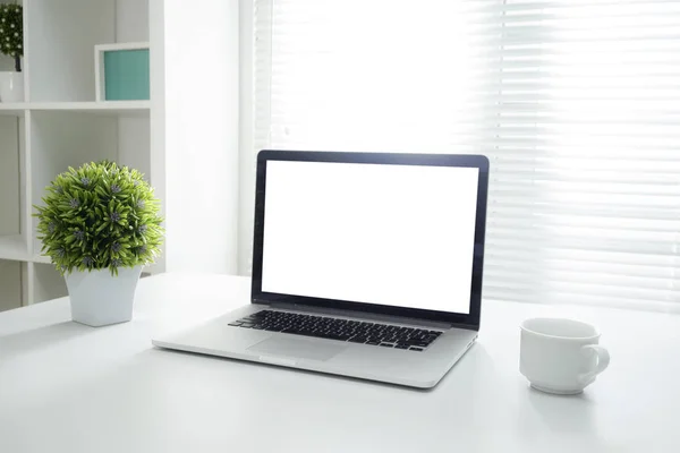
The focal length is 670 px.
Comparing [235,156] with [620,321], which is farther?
[235,156]

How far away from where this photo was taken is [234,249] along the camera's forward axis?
2.11 metres

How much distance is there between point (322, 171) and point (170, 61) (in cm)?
73

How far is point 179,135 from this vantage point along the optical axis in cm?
177

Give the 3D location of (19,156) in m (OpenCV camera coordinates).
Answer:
(-1.11, -0.24, 2.33)

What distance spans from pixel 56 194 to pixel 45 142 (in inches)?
36.3

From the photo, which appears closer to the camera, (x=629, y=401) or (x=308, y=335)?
(x=629, y=401)

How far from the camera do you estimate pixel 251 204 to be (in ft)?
6.91

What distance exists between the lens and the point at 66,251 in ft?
3.57

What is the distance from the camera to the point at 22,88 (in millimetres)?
1977

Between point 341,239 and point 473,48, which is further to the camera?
point 473,48

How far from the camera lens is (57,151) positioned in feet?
6.46

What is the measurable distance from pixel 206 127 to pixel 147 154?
33cm

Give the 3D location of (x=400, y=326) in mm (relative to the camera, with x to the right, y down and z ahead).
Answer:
(98, 161, 1085)

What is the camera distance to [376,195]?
1.16 metres

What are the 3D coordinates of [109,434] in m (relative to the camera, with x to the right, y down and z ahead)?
(-0.24, 0.22, 0.70)

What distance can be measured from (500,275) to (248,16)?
108cm

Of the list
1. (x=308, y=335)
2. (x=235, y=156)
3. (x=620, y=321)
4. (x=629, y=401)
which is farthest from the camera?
(x=235, y=156)

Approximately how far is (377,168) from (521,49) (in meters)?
0.86

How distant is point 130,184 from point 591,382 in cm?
77

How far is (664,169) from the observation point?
1.72 metres

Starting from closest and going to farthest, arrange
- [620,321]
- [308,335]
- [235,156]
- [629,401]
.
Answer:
[629,401]
[308,335]
[620,321]
[235,156]

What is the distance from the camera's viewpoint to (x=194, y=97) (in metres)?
1.83
